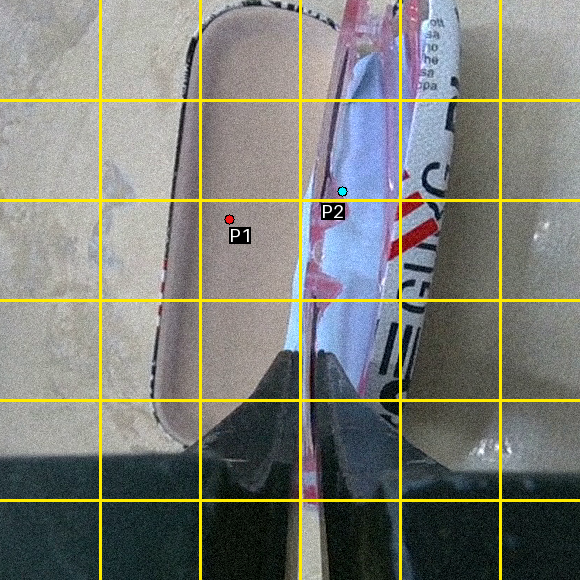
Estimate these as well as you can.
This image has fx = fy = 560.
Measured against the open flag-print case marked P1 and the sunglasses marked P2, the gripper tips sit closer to the sunglasses.
